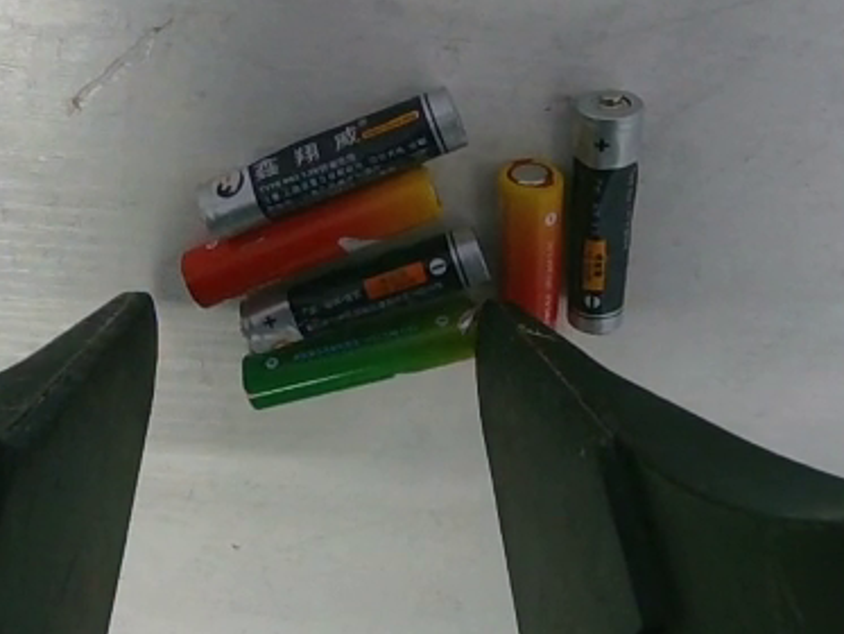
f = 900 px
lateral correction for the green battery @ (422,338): right
